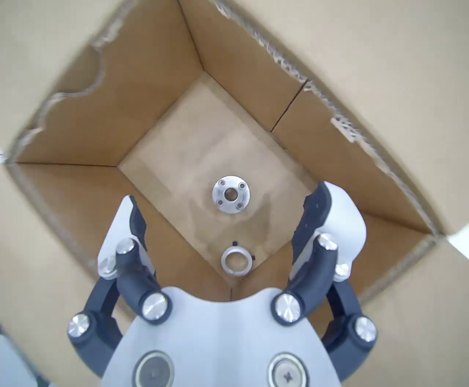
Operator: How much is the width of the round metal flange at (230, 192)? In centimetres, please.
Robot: 5.7 centimetres
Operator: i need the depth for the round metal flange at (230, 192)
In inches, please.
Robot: 10.6 inches
